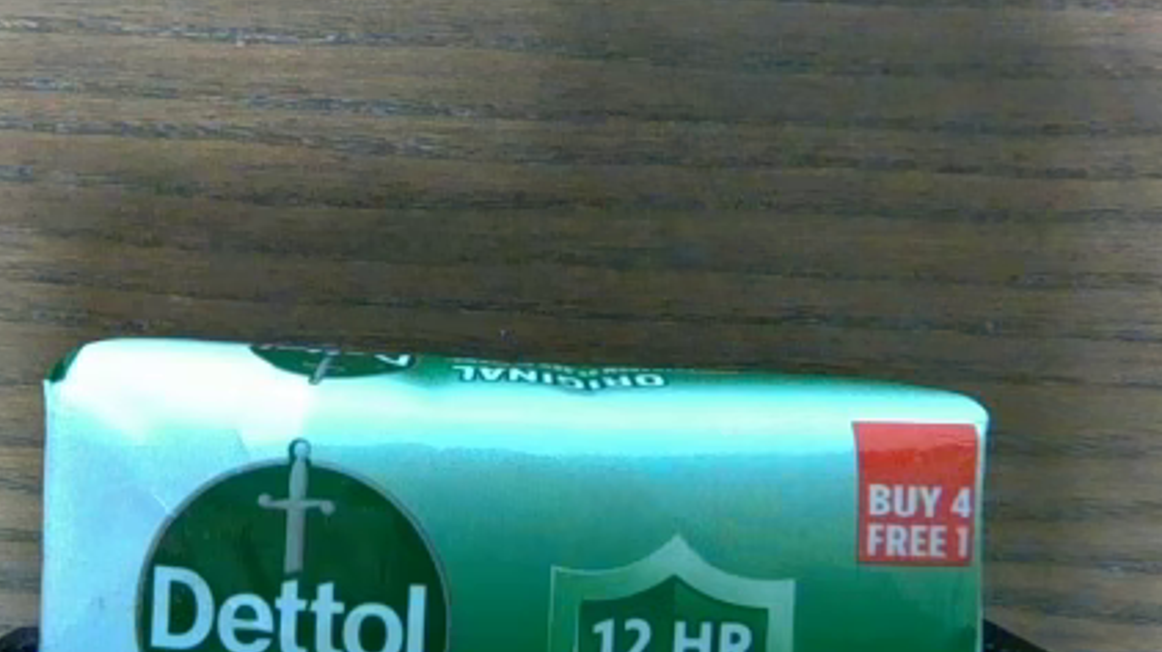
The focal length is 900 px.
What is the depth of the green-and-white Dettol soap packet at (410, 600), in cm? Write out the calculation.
True size ≈ 8.2 cm
Opposite edges: (45, 591), (978, 615)
Size in the image = sqrt((978 - 45)^2 + (615 - 591)^2) = 933 px
Depth = focal length * true size / size in the image = 900 * 8.2 / 933 = 7.9 cm
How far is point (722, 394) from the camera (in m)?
0.081
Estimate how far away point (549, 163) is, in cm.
10.6
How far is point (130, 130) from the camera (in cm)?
10.7
